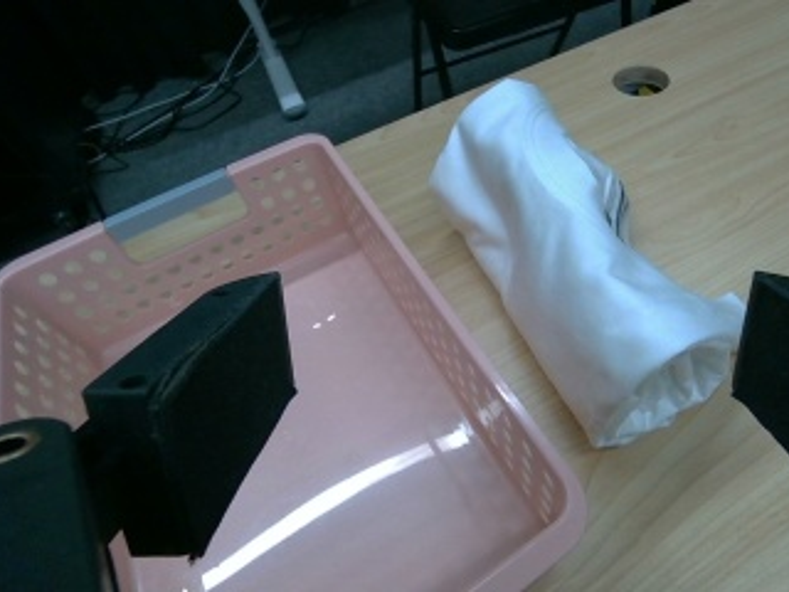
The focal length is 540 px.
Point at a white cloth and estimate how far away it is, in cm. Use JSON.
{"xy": [632, 339], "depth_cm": 22.3}
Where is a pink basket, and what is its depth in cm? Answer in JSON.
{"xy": [410, 492], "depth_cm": 28.3}
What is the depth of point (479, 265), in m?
0.37
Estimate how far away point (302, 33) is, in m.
1.99
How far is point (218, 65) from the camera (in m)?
1.94
